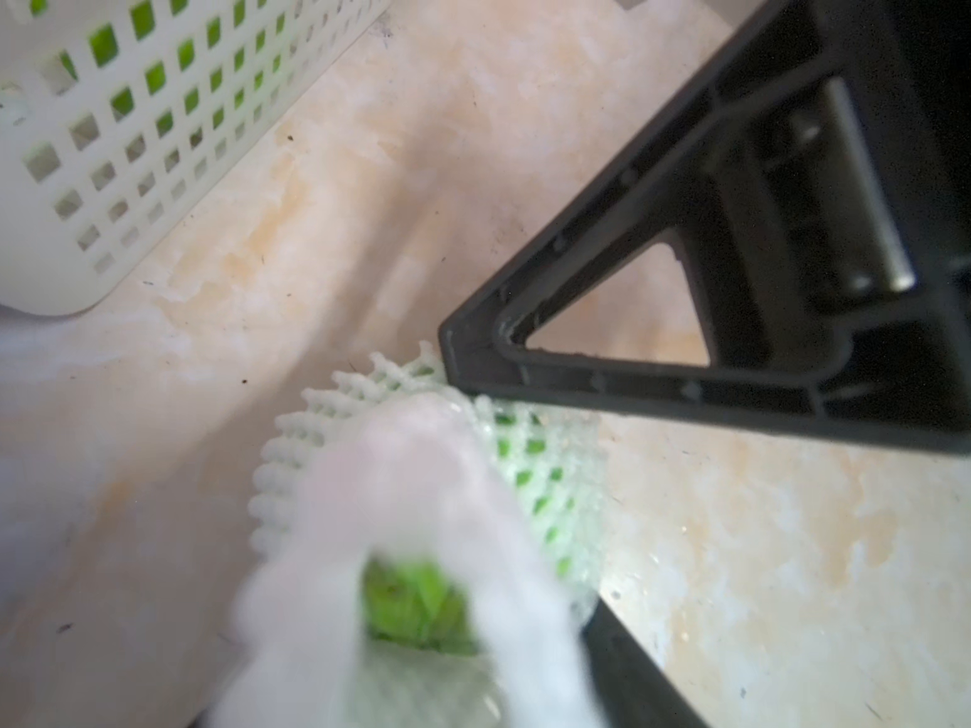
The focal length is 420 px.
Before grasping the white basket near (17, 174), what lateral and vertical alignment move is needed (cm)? left 8.4 cm, then up 8.3 cm
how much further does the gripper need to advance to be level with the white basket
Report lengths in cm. 2.8 cm
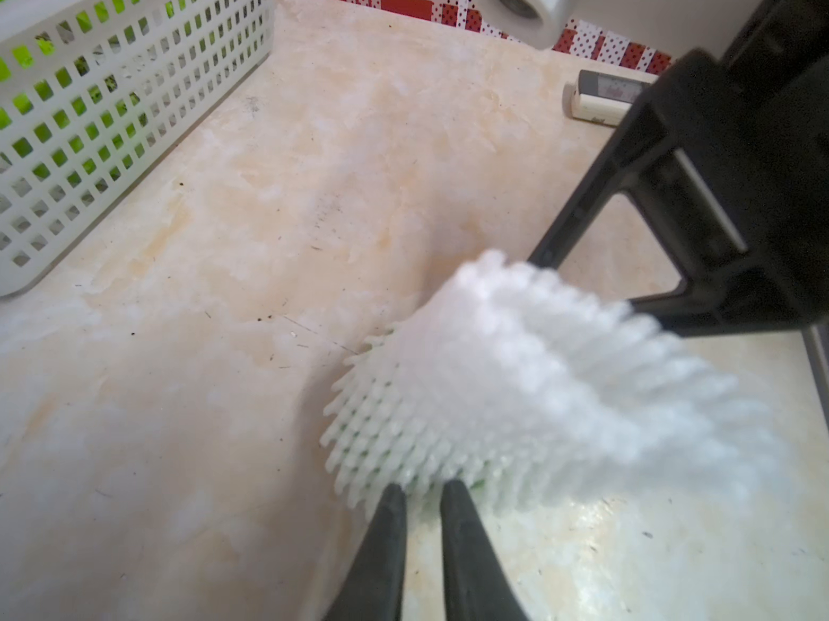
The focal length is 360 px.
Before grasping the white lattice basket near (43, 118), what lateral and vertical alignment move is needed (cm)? left 17.0 cm, then up 8.3 cm
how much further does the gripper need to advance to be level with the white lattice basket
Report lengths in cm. 11.4 cm
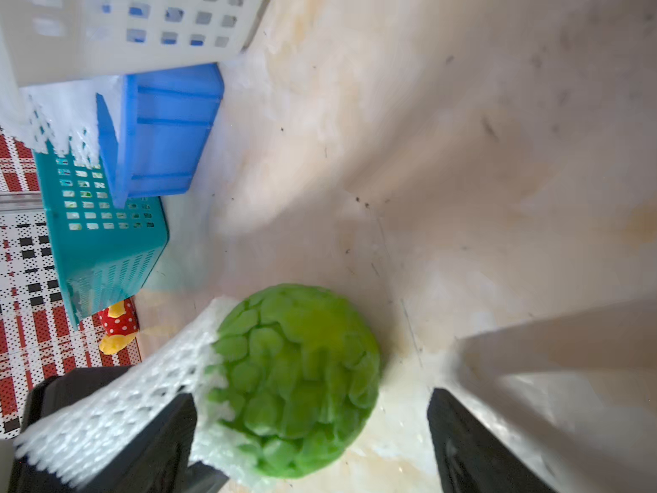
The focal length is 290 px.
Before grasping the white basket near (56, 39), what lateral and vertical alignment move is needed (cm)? left 9.5 cm, then up 10.6 cm
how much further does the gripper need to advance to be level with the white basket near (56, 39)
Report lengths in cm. 6.4 cm
